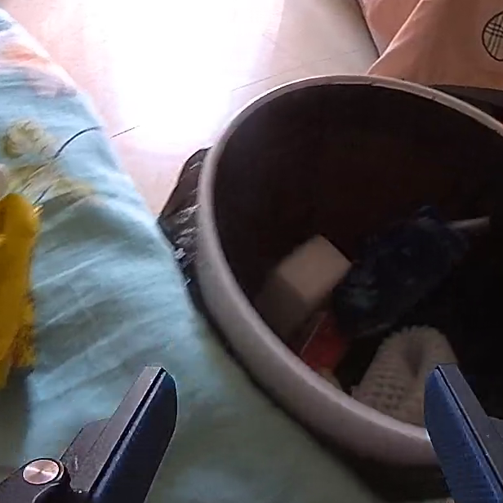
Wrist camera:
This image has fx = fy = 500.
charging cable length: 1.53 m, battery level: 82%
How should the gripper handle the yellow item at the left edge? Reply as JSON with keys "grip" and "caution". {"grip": "gentle pinch from above", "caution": "avoid catching the fabric underneath"}
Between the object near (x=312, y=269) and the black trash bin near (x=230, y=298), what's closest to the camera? The black trash bin
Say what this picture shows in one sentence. A gripper is held over light blue patterned fabric, next to a round open container with a few assorted items inside.
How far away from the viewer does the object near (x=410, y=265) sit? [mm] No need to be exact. 300 millimetres
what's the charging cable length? 1.53 m
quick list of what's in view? round container with items inside, light blue patterned fabric, yellow item, orange-pink fabric, floor, gripper fingers
